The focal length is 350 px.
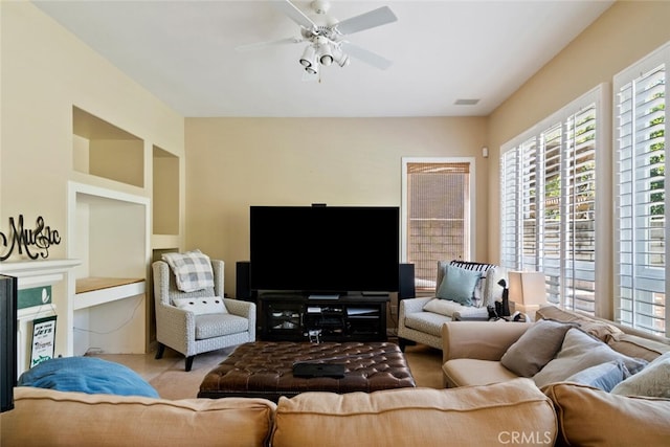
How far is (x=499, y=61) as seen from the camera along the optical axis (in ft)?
9.89

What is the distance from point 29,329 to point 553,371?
299 cm

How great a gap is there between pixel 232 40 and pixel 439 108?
250cm

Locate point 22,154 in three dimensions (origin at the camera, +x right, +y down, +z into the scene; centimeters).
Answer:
(-200, -44, 225)

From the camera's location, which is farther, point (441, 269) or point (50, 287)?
point (441, 269)

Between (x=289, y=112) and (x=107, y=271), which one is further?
(x=289, y=112)

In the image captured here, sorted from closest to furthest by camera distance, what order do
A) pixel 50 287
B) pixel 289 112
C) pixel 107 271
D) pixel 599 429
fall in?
pixel 599 429
pixel 50 287
pixel 107 271
pixel 289 112

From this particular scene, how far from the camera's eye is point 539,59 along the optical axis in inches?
117

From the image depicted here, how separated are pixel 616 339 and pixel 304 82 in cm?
309

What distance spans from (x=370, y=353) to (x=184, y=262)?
2302 mm

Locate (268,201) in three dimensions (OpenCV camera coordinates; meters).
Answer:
(-0.85, -0.28, 4.53)

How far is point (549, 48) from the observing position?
280 cm

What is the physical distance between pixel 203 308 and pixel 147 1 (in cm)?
270

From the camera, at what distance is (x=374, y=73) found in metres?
3.25

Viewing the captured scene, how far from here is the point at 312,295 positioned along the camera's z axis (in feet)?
13.1

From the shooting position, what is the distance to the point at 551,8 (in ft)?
7.55

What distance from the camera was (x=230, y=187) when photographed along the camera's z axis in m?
4.55

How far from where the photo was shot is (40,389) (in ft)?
2.64

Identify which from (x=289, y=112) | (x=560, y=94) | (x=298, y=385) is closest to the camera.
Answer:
(x=298, y=385)

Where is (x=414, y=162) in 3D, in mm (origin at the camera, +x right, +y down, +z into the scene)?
(1004, -771, 4480)

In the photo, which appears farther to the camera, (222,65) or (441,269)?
(441,269)

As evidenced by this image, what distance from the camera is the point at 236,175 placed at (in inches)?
179

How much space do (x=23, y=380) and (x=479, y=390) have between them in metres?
1.33
